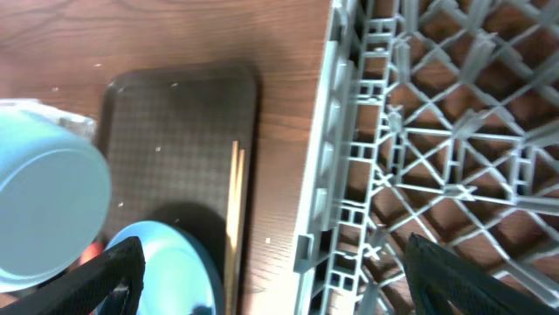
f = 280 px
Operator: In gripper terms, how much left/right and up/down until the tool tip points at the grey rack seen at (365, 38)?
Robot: Slide 9.3 cm right and 6.0 cm up.
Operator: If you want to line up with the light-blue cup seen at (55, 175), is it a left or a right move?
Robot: Left.
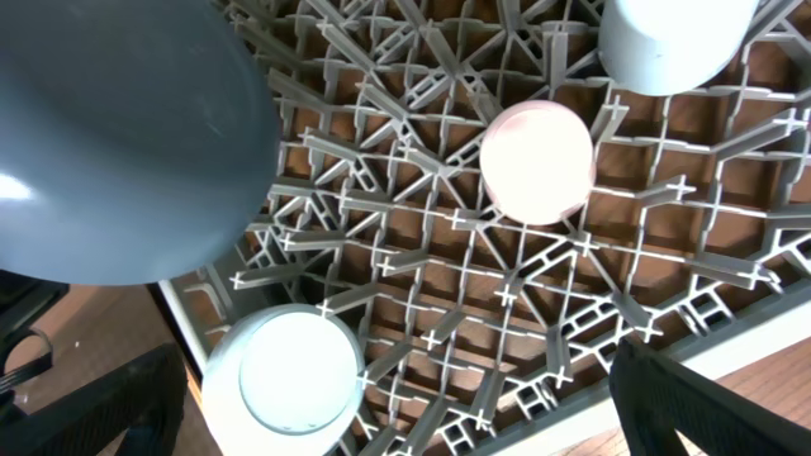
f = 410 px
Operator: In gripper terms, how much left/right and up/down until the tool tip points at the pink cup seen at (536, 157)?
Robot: Slide 7.0 cm right and 1.4 cm up.
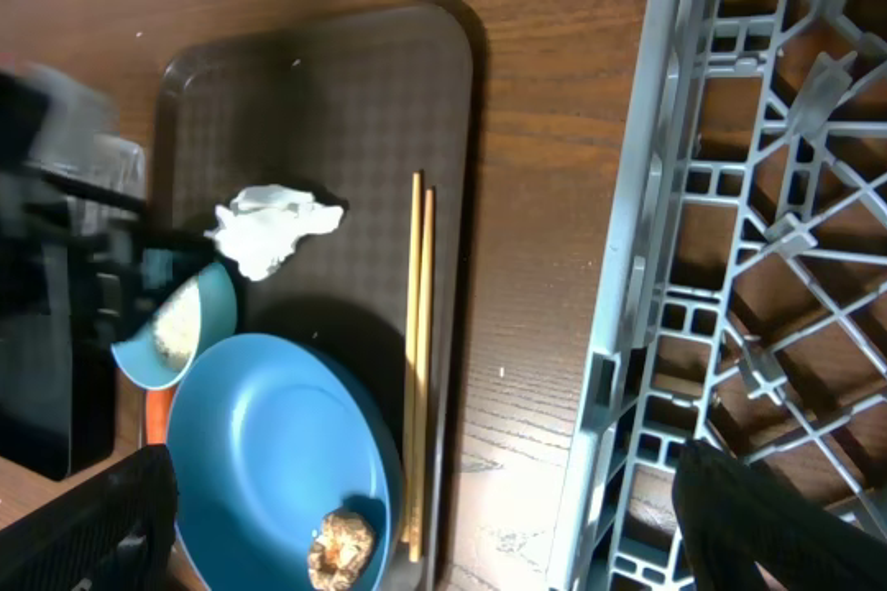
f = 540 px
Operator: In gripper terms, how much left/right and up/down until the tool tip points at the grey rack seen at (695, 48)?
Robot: Slide 11.0 cm right and 7.2 cm up.
